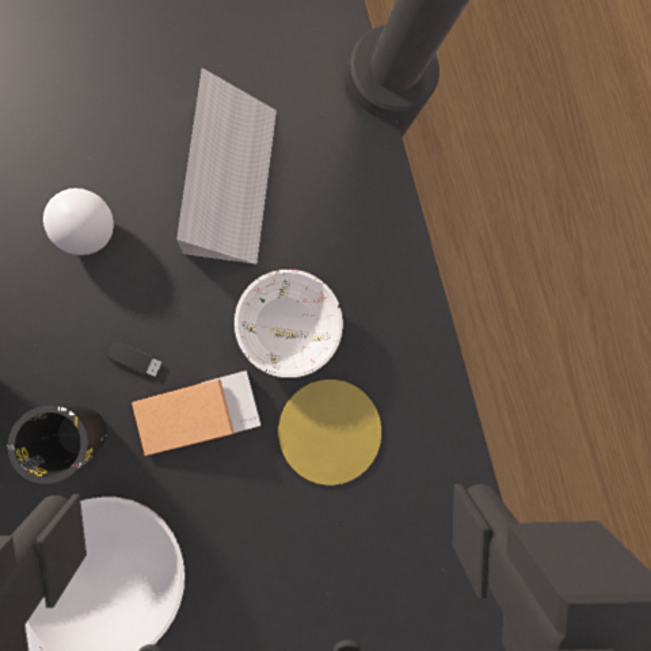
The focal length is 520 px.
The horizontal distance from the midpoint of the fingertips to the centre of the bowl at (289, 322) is 0.095 metres.
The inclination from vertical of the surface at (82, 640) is 27 degrees.
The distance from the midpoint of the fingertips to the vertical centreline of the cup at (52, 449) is 0.148 metres.
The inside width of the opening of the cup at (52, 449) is 0.047 metres.
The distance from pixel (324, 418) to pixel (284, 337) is 0.085 metres.
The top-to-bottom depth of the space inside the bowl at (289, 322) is 0.034 metres.
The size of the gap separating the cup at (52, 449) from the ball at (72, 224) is 0.130 metres.
